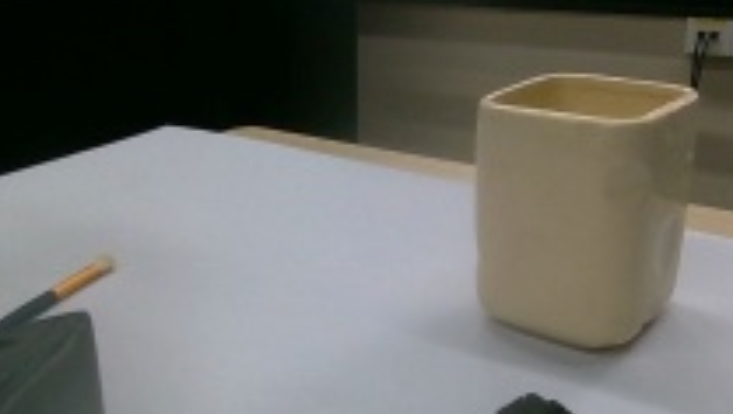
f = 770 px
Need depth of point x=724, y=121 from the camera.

about 147.5 cm

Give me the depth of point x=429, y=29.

about 180.8 cm

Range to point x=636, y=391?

about 31.5 cm

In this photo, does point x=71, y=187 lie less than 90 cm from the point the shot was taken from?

yes

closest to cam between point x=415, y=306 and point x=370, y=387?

point x=370, y=387

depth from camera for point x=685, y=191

about 34.8 cm

